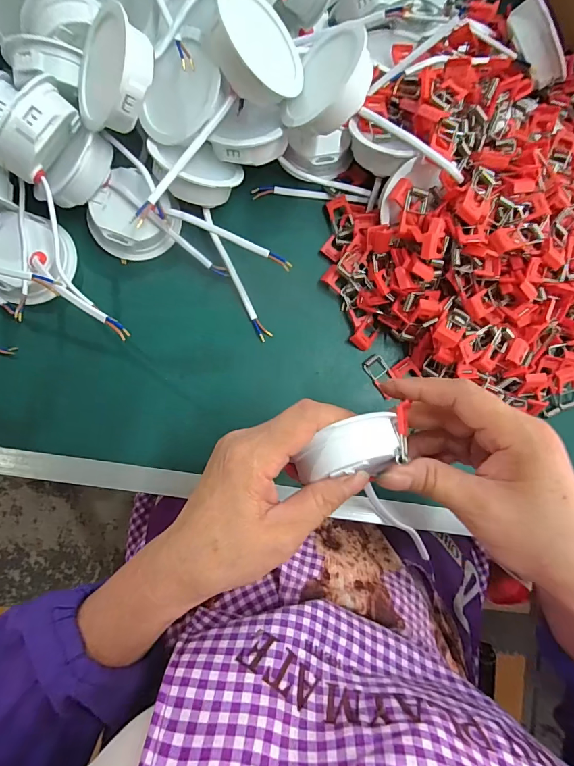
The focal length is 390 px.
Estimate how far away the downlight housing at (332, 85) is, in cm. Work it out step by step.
Opposite edges: (357, 23), (312, 133)
Actual size ≈ 8.4 cm
Size in the image = √((357 - 312)² + (133 - 23)²) = 119 px
Depth = focal length × actual size / size in the image = 390 × 8.4 / 119 = 27.5 cm
